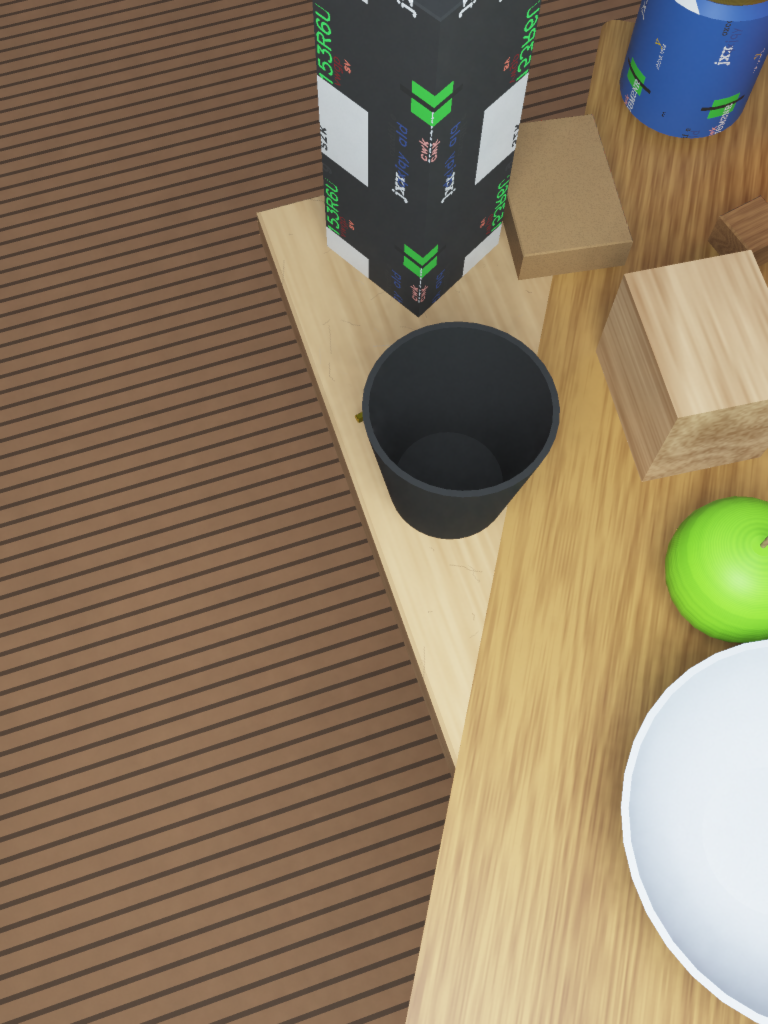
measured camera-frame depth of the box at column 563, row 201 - 589 mm.
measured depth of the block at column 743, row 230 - 583 mm.
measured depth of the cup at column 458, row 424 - 550 mm.
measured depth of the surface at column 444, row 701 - 507 mm.
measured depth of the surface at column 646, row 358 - 509 mm.
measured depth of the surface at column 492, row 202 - 559 mm.
